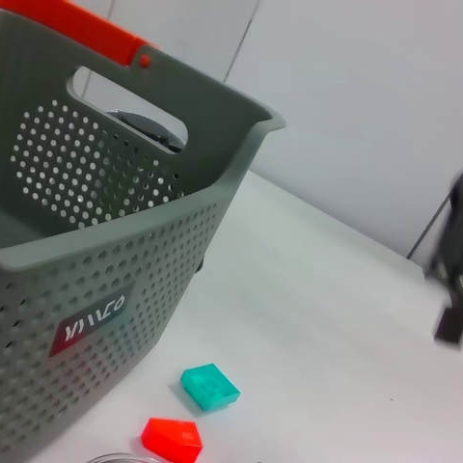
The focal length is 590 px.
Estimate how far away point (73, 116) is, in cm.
47.2
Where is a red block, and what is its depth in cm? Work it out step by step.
Location: (174, 439)
Edges: (141, 437), (202, 444)
Size in pixels = √((202 − 141)² + (444 − 437)²) = 61 px
Physical size ≈ 3.7 cm
Depth = focal length × physical size / size in pixels = 590 × 3.7 / 61 = 35.8 cm
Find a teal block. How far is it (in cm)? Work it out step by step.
Location: (208, 386)
Edges: (191, 368), (226, 405)
Size in pixels = √((226 − 191)² + (405 − 368)²) = 51 px
Physical size ≈ 3.5 cm
Depth = focal length × physical size / size in pixels = 590 × 3.5 / 51 = 40.5 cm
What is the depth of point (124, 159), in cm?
46.0
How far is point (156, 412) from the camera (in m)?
0.39
